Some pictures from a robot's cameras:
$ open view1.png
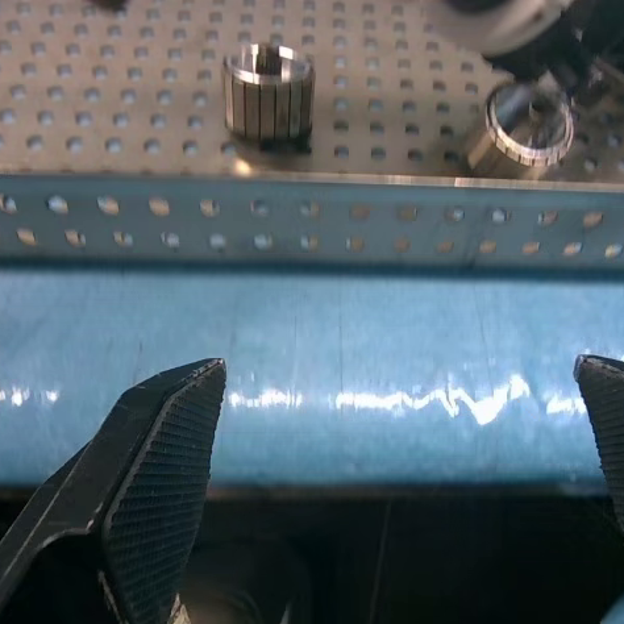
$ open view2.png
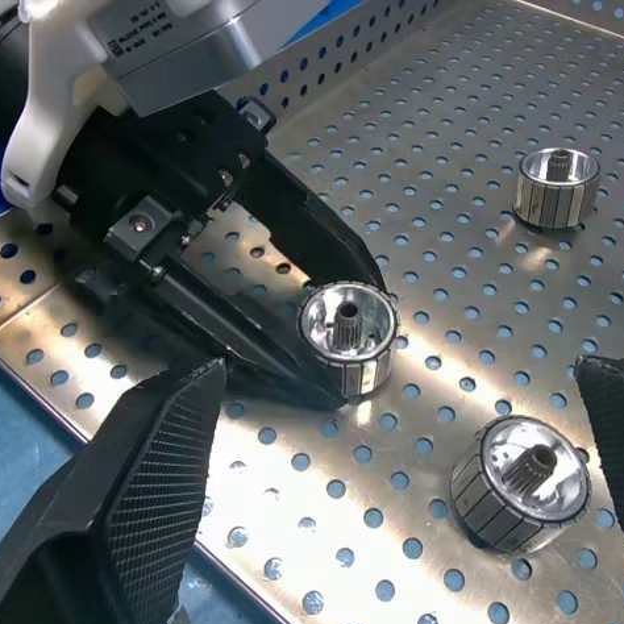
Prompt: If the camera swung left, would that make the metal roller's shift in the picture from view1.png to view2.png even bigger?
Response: Yes

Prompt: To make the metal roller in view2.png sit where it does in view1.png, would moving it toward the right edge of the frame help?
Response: No

